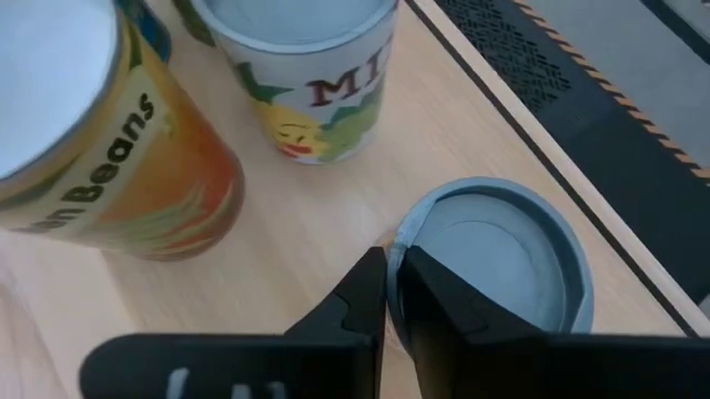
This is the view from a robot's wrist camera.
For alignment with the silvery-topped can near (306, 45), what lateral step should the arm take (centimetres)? Left: 2.5 centimeters
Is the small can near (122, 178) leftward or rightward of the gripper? Left
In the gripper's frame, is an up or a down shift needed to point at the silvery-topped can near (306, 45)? Up
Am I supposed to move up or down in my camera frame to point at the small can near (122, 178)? Up
